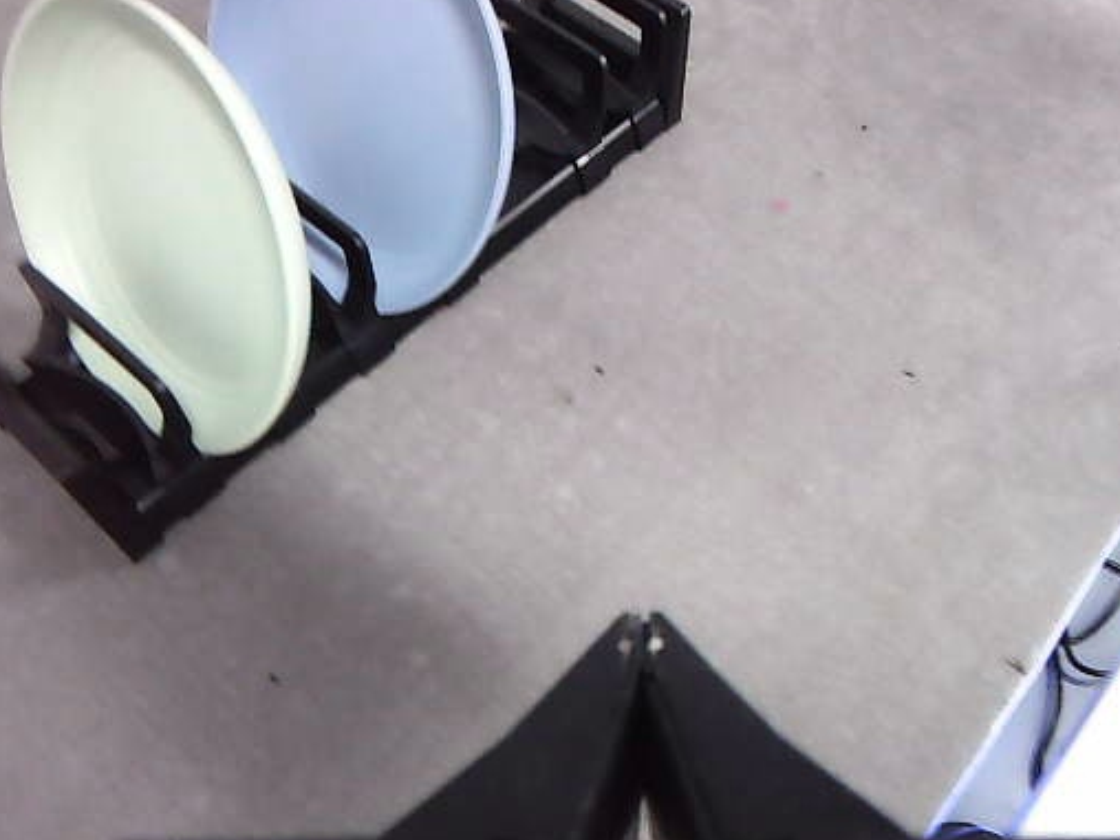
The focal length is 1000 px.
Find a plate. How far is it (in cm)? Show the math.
Position in the image: (151, 190)
Opposite edges: (13, 36), (302, 360)
Size in pixels = sqrt((302 - 13)**2 + (360 - 36)**2) = 434 px
True size ~ 19.2 cm
Distance = focal length * true size / size in pixels = 1000 * 19.2 / 434 = 44.2 cm
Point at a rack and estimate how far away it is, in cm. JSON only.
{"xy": [596, 84], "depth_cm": 55.4}
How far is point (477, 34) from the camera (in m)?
0.46
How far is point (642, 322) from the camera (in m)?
0.55
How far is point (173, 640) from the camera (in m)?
0.45
